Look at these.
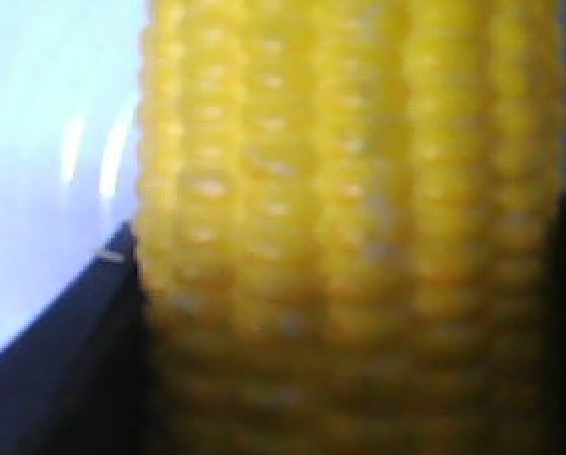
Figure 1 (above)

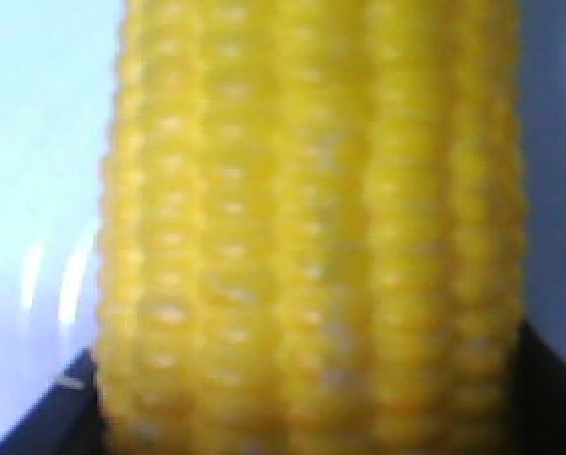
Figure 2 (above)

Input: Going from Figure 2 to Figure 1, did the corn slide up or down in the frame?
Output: up
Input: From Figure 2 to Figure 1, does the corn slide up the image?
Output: yes
